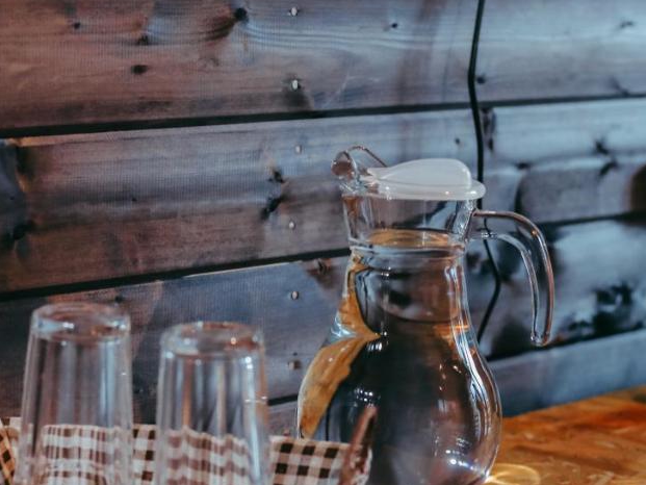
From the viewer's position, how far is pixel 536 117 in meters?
1.70

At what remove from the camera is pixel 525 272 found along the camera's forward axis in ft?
5.69

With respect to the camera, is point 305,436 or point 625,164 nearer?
point 305,436

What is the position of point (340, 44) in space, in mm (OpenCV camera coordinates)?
(18, -209, 1483)

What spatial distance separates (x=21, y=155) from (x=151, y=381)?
27cm

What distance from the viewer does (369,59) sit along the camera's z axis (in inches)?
59.6

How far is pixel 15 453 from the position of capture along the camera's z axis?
120cm

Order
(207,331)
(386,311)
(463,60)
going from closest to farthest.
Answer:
(207,331) → (386,311) → (463,60)

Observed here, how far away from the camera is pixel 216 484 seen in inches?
41.8

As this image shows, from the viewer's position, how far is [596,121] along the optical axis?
1781 millimetres

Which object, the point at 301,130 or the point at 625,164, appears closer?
the point at 301,130

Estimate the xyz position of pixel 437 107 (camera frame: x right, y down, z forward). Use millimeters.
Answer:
(129, -152, 1592)

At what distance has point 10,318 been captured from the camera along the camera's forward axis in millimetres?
1262

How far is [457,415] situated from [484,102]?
500 mm

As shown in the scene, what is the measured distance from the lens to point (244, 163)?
4.66ft

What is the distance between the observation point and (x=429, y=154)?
158 centimetres

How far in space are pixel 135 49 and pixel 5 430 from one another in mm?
376

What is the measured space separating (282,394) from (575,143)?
0.54 meters

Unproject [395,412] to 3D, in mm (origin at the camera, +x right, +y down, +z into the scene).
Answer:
(65, 152, 1247)

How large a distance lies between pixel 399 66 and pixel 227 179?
26 cm

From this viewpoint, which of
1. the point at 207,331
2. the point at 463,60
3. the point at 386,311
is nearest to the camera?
the point at 207,331

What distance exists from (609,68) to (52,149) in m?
0.81
